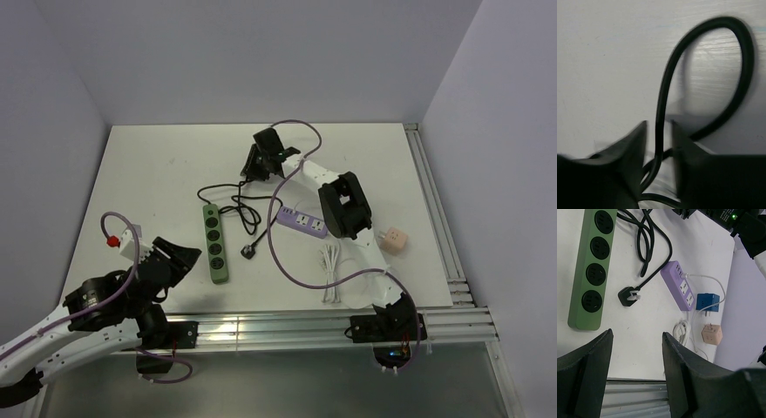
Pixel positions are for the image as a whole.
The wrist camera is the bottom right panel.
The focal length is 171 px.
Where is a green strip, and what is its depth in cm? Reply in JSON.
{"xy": [584, 274], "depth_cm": 26.9}
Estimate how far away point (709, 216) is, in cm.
36.5
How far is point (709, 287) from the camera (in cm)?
67.0
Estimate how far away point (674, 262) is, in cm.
43.7
